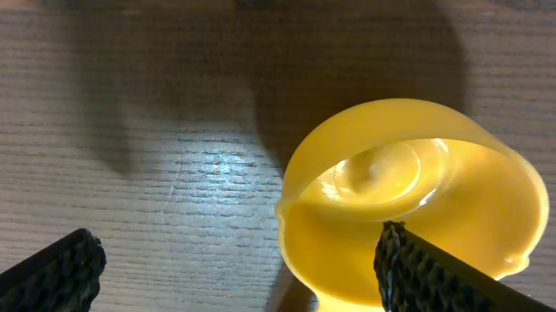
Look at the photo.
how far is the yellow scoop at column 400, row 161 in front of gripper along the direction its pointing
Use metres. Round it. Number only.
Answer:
0.02
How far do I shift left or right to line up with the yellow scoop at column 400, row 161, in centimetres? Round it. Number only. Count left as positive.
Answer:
-5
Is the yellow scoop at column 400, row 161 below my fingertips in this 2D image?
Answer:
no
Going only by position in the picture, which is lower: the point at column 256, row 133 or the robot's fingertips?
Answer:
the robot's fingertips
